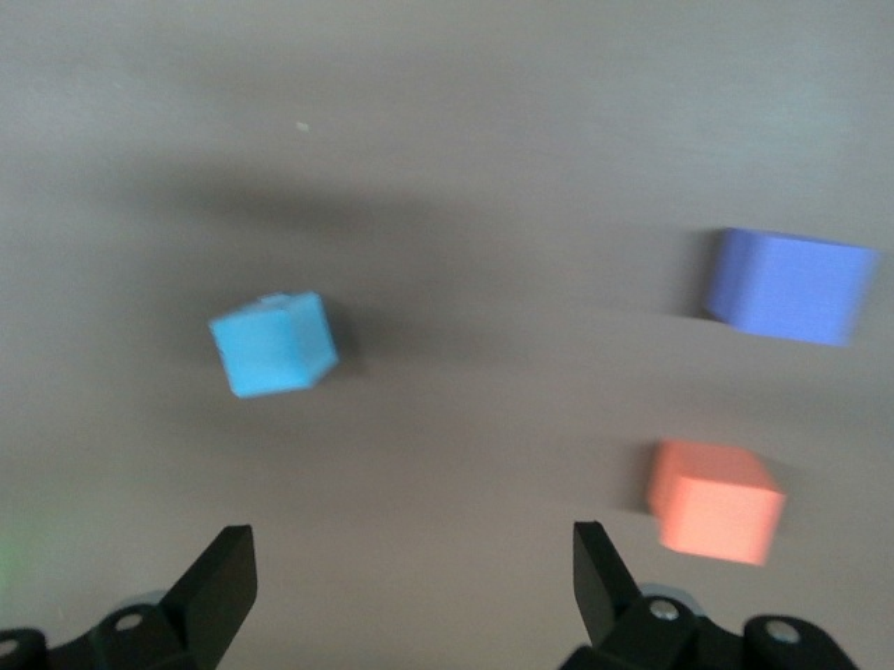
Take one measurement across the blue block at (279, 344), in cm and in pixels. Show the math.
Actual size ≈ 8.4 cm
Edges: (223, 363), (329, 328)
Apparent size = √((329 − 223)² + (363 − 328)²) = 112 px
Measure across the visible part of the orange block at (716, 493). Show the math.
Actual size ≈ 8.5 cm
Edges: (707, 556), (724, 445)
Apparent size = √((724 − 707)² + (556 − 445)²) = 112 px
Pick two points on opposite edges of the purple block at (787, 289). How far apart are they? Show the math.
Actual size ≈ 6.1 cm
Edges: (779, 336), (797, 236)
Apparent size = √((797 − 779)² + (336 − 236)²) = 102 px
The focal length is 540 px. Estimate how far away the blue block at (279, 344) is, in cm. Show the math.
Depth = focal length × actual size / apparent size = 540 × 8.4 / 112 = 40.5 cm
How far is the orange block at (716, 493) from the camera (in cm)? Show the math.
Depth = focal length × actual size / apparent size = 540 × 8.5 / 112 = 41.0 cm
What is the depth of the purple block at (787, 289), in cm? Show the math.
Depth = focal length × actual size / apparent size = 540 × 6.1 / 102 = 32.3 cm
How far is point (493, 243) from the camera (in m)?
0.402
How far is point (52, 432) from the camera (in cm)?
52.1
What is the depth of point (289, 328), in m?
0.376
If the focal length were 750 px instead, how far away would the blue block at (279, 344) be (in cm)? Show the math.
Depth = focal length × actual size / apparent size = 750 × 8.4 / 112 = 56.2 cm
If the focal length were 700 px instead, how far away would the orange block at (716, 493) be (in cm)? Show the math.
Depth = focal length × actual size / apparent size = 700 × 8.5 / 112 = 53.1 cm
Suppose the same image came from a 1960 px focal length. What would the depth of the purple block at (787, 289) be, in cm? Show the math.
Depth = focal length × actual size / apparent size = 1960 × 6.1 / 102 = 117.2 cm
